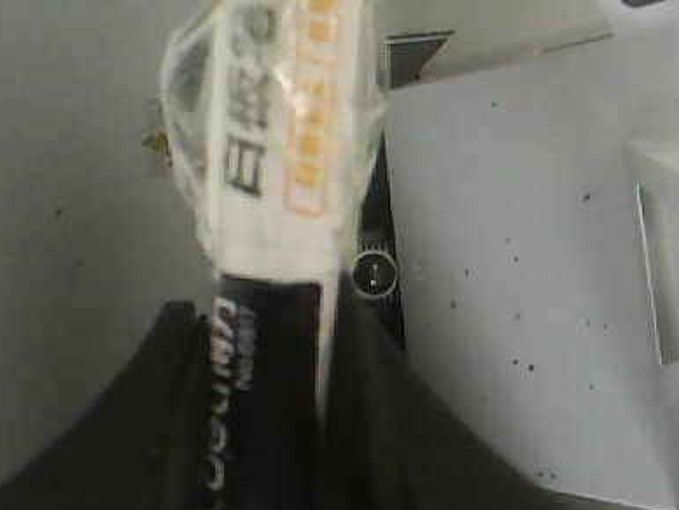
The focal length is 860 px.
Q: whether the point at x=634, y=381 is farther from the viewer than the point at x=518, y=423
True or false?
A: false
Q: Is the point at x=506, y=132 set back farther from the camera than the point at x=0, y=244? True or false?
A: false
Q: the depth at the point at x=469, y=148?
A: roughly 709 millimeters
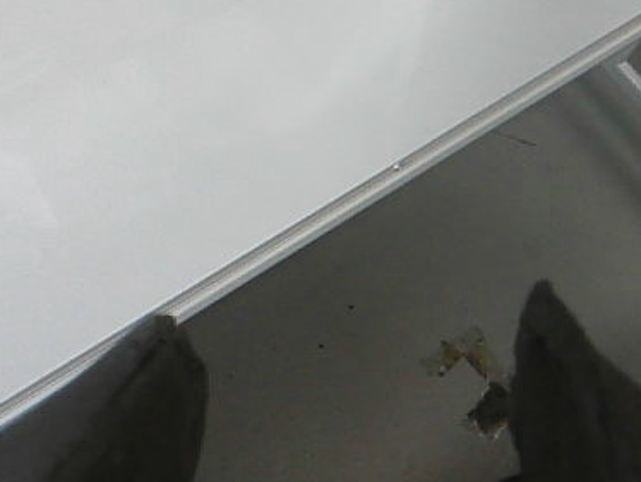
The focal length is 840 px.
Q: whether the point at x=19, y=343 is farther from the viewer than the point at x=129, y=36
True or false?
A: true
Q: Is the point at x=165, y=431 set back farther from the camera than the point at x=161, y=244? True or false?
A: false
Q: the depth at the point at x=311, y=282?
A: roughly 1166 millimeters
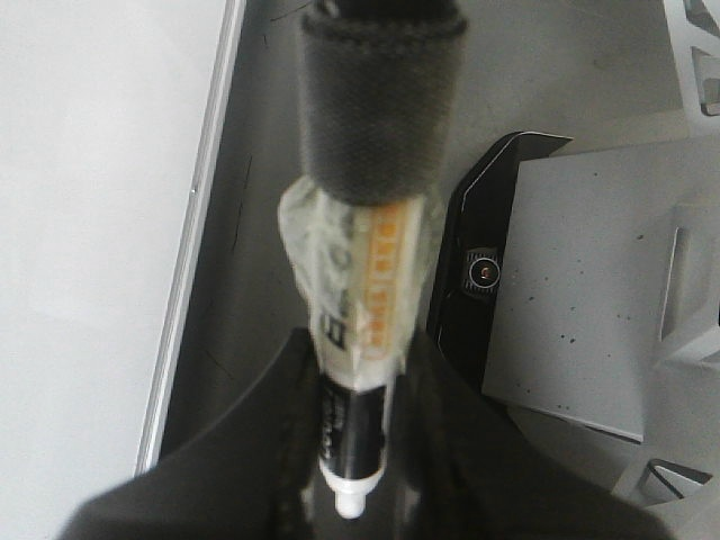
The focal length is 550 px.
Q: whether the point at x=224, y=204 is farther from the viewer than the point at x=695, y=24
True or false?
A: true
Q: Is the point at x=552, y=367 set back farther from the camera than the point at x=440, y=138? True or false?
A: true
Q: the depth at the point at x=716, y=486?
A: roughly 391 millimeters
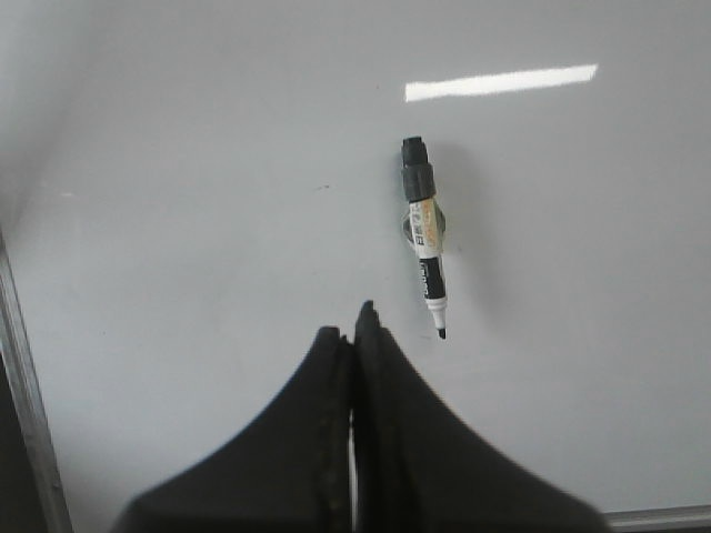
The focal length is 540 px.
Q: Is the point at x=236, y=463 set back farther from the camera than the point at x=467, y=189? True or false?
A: false
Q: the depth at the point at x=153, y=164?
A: roughly 371 millimeters
